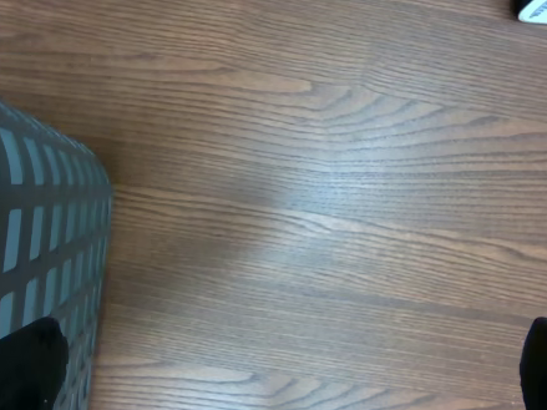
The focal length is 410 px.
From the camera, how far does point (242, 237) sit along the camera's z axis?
0.385m

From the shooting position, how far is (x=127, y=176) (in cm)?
37.5

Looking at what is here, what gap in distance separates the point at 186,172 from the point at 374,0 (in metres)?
0.240

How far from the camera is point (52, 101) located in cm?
36.7

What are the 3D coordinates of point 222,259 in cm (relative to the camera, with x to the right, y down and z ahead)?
(-4.9, 5.2, 38.5)

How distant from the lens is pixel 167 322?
1.268ft

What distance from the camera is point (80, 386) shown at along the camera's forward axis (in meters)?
0.330

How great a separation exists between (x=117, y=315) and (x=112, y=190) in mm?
120

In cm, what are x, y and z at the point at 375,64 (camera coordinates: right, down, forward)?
(9.7, -13.3, 38.2)

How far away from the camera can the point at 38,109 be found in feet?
1.202

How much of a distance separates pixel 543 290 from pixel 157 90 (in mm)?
427

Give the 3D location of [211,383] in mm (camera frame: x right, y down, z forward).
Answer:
(-61, 173, 393)

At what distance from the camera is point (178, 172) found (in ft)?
1.239

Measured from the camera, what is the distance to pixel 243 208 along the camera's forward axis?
0.383m

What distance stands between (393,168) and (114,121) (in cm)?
26.6

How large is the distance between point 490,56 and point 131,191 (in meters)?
0.366

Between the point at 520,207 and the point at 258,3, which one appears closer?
the point at 258,3

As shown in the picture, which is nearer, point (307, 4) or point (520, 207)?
point (307, 4)

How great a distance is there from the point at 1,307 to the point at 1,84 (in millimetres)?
285

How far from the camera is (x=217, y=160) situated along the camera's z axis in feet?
1.244
